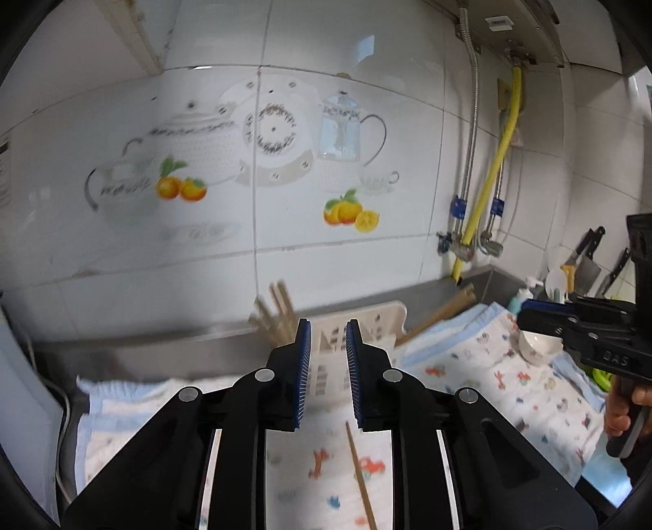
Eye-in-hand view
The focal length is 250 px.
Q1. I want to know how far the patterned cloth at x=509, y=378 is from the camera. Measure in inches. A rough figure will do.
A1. About 15 inches.

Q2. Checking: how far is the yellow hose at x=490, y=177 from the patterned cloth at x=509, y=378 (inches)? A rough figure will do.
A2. My estimate is 16 inches.

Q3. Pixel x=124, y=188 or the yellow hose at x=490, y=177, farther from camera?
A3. The farther one is the yellow hose at x=490, y=177.

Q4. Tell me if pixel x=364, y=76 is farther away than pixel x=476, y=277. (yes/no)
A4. No

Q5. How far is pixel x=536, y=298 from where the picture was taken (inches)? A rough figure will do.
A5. Somewhere near 19 inches.

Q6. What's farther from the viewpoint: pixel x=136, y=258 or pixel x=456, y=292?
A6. Farther: pixel x=456, y=292

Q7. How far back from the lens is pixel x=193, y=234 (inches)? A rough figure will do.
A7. It's roughly 11 inches from the lens.

